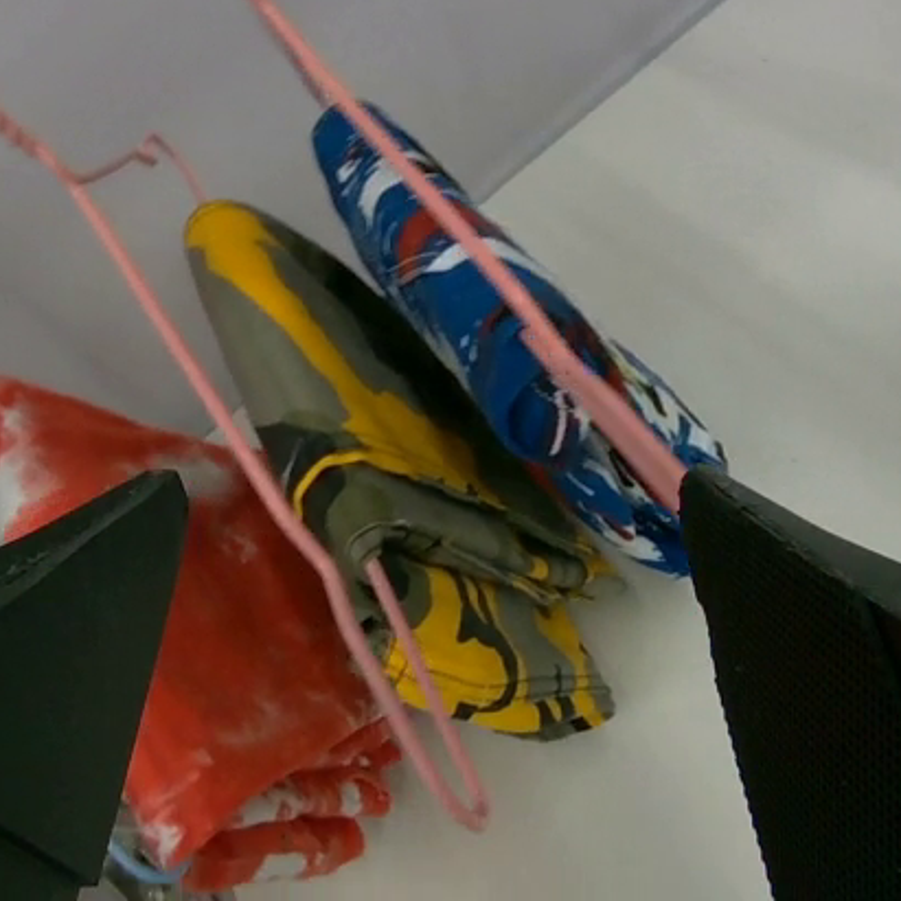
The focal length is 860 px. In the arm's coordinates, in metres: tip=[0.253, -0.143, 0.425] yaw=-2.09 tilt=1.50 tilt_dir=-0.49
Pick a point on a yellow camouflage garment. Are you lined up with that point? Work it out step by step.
Yellow camouflage garment: pixel (408, 507)
Spot straight below the gripper: (782, 821)
Gap right in the picture: about -0.072 m
Gap up in the picture: about 0.071 m
Picture right, in the arm's axes = (cos(yaw), sin(yaw)) = (cos(-2.09), sin(-2.09)) = (-0.496, -0.868)
Picture up, in the arm's axes = (-sin(yaw), cos(yaw)) = (0.868, -0.496)
Move = gap right * picture right + gap up * picture up = -0.072 * (-0.496, -0.868) + 0.071 * (0.868, -0.496) = (0.097, 0.027) m
Target = tip + move = (0.253, -0.143) + (0.097, 0.027) = (0.350, -0.116) m
Distance to move = sqrt(0.097^2 + 0.027^2) = 0.101 m
Lined up (within 0.02 m)? 0.101 >= 0.02, so no
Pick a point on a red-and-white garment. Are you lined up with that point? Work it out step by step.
Red-and-white garment: pixel (240, 639)
Spot straight below the gripper: (782, 821)
Gap right in the picture: about -0.202 m
Gap up in the picture: about 0.064 m
Picture right, in the arm's axes = (cos(yaw), sin(yaw)) = (cos(-2.09), sin(-2.09)) = (-0.496, -0.868)
Picture up, in the arm's axes = (-sin(yaw), cos(yaw)) = (0.868, -0.496)
Move = gap right * picture right + gap up * picture up = -0.202 * (-0.496, -0.868) + 0.064 * (0.868, -0.496) = (0.156, 0.144) m
Target = tip + move = (0.253, -0.143) + (0.156, 0.144) = (0.409, 0.001) m
Distance to move = sqrt(0.156^2 + 0.144^2) = 0.212 m
Lined up (within 0.02 m)? 0.212 >= 0.02, so no
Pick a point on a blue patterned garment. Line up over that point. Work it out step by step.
Blue patterned garment: pixel (518, 354)
Spot straight below the gripper: (782, 821)
Gap right in the picture: about -0.017 m
Gap up in the picture: about 0.105 m
Picture right, in the arm's axes = (cos(yaw), sin(yaw)) = (cos(-2.09), sin(-2.09)) = (-0.496, -0.868)
Picture up, in the arm's axes = (-sin(yaw), cos(yaw)) = (0.868, -0.496)
Move = gap right * picture right + gap up * picture up = -0.017 * (-0.496, -0.868) + 0.105 * (0.868, -0.496) = (0.100, -0.037) m
Target = tip + move = (0.253, -0.143) + (0.100, -0.037) = (0.353, -0.180) m
Distance to move = sqrt(0.100^2 + (-0.037)^2) = 0.107 m
Lined up before the move (within 0.02 m)? 0.107 >= 0.02, so no
